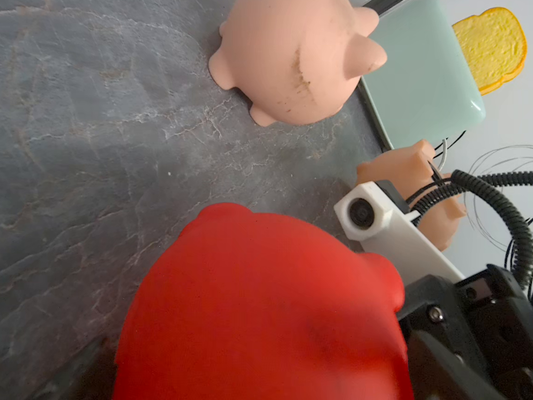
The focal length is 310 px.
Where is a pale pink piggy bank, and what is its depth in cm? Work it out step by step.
Location: (296, 52)
Edges: (235, 3), (350, 95)
Apparent size = √((350 − 235)² + (95 − 3)²) = 147 px
Physical size ≈ 10.5 cm
Distance from the camera = focal length × physical size ÷ apparent size = 310 × 10.5 ÷ 147 = 22.1 cm
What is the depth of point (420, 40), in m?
0.496
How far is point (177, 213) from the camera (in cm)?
17.5
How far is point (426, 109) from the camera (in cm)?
51.2
